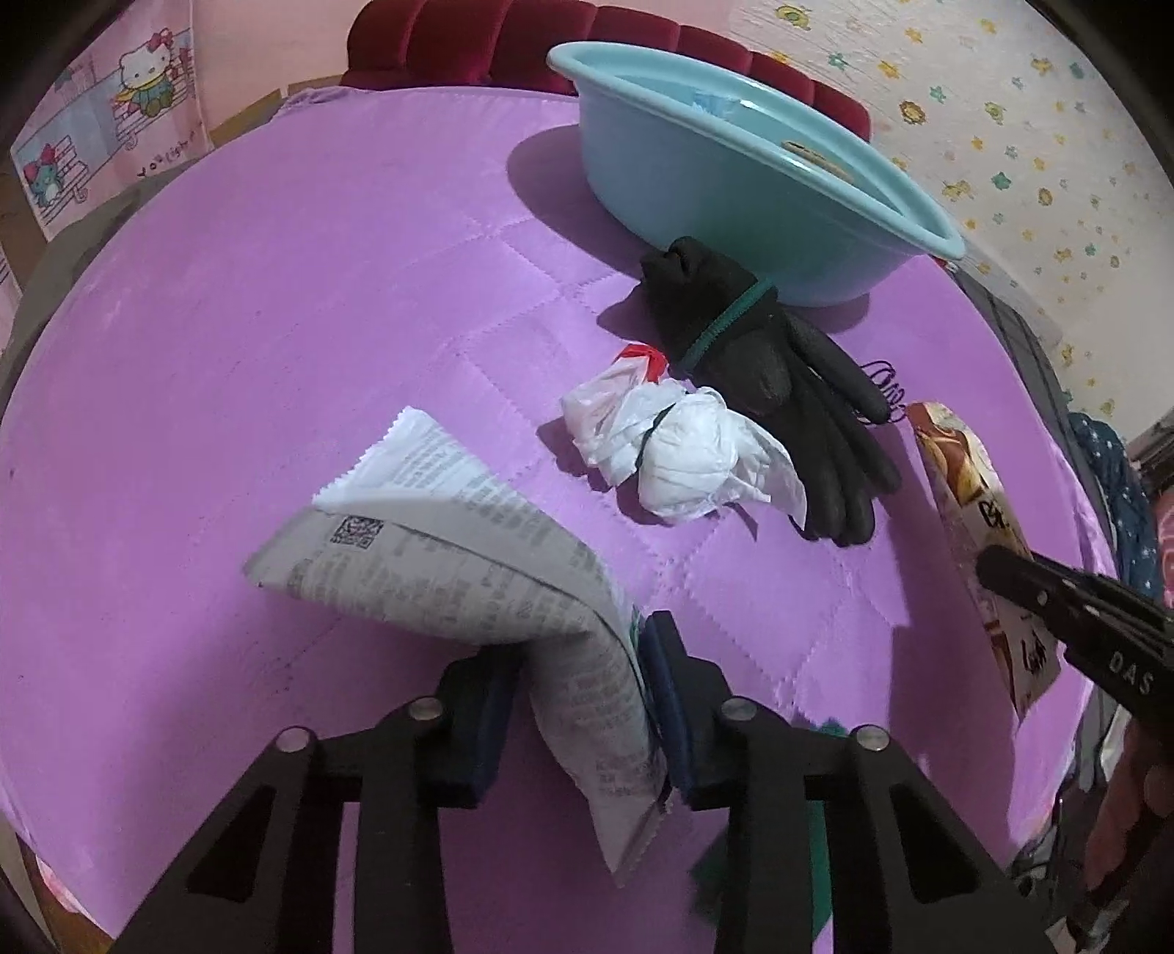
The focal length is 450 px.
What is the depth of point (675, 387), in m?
0.127
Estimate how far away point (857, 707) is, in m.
0.135
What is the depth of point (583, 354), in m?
0.172
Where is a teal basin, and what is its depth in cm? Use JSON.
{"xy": [690, 147], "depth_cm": 13.4}
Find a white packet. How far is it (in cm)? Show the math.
Location: (703, 455)
Opposite edges: (649, 511), (723, 401)
Size in the image = √((723 - 649)² + (511 - 401)²) = 133 px
True size ≈ 3.9 cm
Depth = focal length × true size / size in the image = 450 × 3.9 / 133 = 13.2 cm
